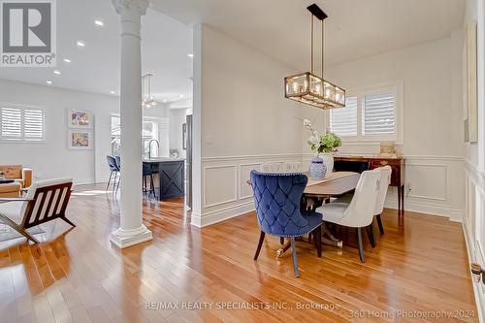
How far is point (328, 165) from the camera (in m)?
3.28
